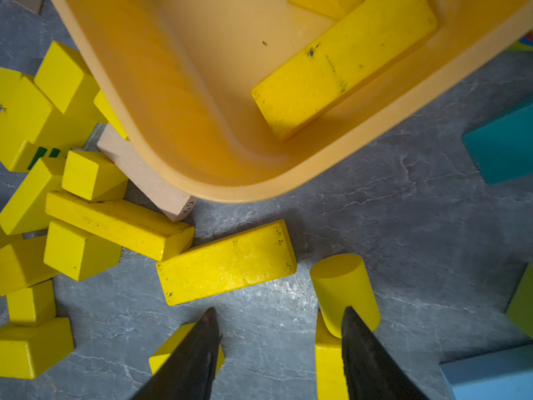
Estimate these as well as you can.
[INFO] the upright yellow cylinder at column 340, row 287 sideways distance from gripper (meters; use signs: + is right): 0.03
[INFO] lateral correction for the long yellow bar at column 226, row 263: left
[INFO] fingertips to the long yellow bar at column 226, row 263 along approach axis (meters): 0.04
